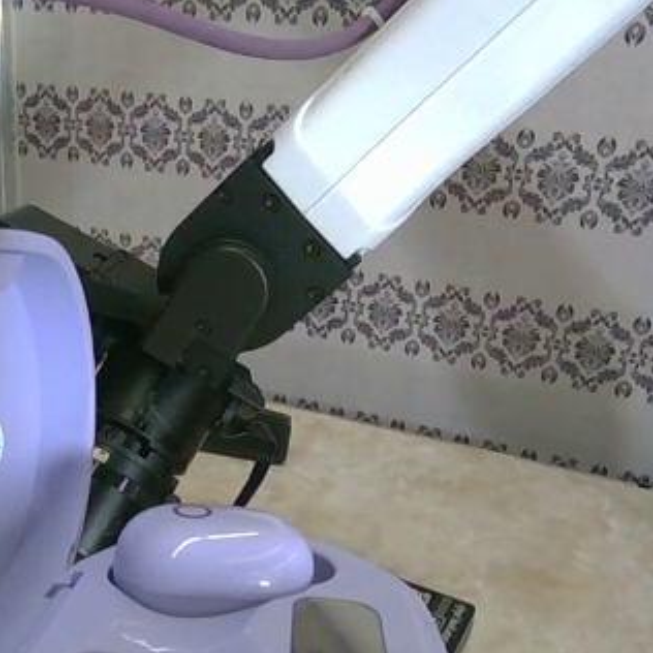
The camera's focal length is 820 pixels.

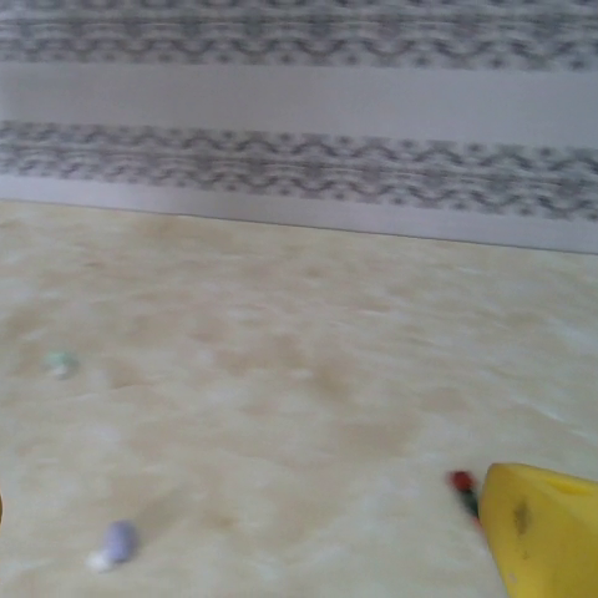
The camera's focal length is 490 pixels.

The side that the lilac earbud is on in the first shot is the left.
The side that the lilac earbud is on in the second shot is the left.
